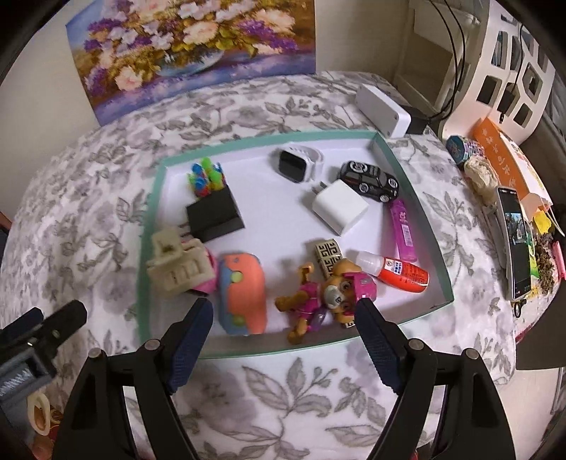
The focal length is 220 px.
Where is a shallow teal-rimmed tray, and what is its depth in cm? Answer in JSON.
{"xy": [269, 140], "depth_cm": 24.7}
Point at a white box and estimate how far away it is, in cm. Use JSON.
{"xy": [384, 103], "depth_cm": 25.5}
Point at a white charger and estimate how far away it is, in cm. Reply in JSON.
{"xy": [340, 207], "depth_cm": 19.8}
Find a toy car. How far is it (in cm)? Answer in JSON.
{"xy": [371, 180], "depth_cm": 21.1}
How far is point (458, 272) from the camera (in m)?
0.192
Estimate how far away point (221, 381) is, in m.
0.162
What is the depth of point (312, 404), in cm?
15.0
